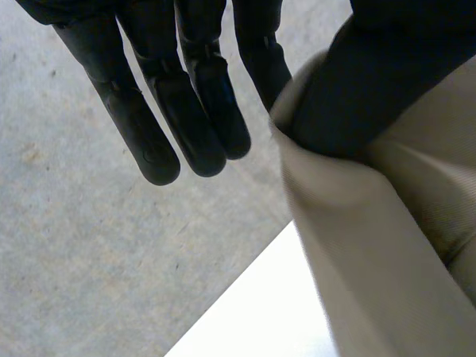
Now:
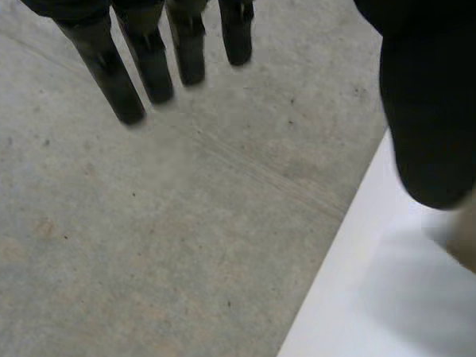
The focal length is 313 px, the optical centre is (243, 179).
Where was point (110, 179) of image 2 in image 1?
[105, 130]
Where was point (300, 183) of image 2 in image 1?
[263, 188]
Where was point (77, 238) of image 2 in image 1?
[59, 172]
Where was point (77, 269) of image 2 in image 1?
[51, 200]
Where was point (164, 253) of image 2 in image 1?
[135, 210]
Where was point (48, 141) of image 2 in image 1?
[55, 73]
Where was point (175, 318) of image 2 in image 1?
[128, 266]
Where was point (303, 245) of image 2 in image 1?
[249, 237]
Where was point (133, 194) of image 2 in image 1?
[123, 151]
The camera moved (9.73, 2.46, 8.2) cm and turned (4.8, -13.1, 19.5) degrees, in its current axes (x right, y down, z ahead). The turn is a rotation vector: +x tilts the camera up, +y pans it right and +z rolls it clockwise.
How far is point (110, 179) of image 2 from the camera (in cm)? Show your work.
In image 1: (105, 130)
Lens distortion: small
With the camera's turn undone = (105, 130) rotated by (-4.8, 13.1, -19.5) degrees = (180, 192)
Disparity in x = 180 - 110 = 70 px
Pixels from centre = 180 - 243 = -63 px
Depth = (focal length · move right - pixels from centre · move ahead) / disparity = (313 · 9.73 - (-63) · 8.2) / 70 = (3045.49 - (-516.6)) / 70 = 3562.09 / 70 = 50.9 cm
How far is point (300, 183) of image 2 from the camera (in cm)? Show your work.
In image 1: (263, 188)
Lens distortion: small
With the camera's turn undone = (263, 188) rotated by (-4.8, 13.1, -19.5) degrees = (343, 195)
Disparity in x = 343 - 300 = 43 px
Pixels from centre = 343 - 243 = 100 px
Depth = (focal length · move right - pixels from centre · move ahead) / disparity = (313 · 9.73 - 100 · 8.2) / 43 = (3045.49 - 820) / 43 = 2225.49 / 43 = 51.8 cm
